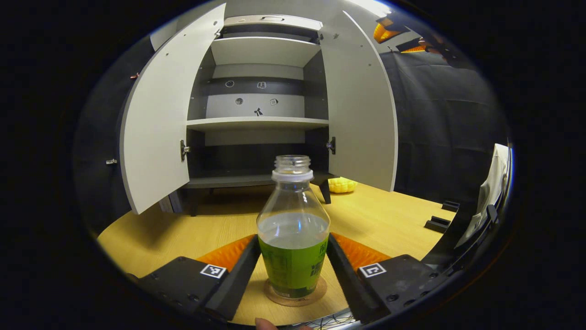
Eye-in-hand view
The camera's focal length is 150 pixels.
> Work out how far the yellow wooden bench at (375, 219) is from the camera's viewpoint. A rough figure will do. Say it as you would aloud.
three hundred sixty-three millimetres
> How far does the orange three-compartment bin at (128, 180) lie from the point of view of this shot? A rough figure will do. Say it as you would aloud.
not in this picture
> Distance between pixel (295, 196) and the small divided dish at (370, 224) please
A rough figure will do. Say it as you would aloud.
not in view
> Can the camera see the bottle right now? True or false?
true
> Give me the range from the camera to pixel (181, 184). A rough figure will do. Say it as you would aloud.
three hundred two millimetres
